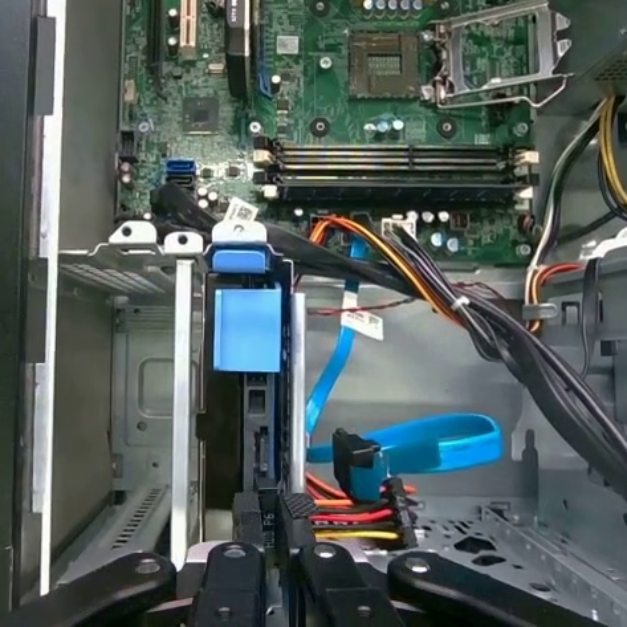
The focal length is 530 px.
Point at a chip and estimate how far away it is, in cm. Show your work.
Location: (382, 57)
Endpoints: (350, 66), (418, 66)
Size in the image = 418 - 350 = 68 px
Actual size ≈ 4.0 cm
Distance from the camera = focal length * actual size / size in the image = 530 * 4.0 / 68 = 31.2 cm
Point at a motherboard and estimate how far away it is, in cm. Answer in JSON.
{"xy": [290, 102], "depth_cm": 31.4}
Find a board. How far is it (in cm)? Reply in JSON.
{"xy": [309, 44], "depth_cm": 31.5}
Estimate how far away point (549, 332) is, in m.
0.27
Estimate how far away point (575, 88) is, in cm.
28.8
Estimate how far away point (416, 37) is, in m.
0.31
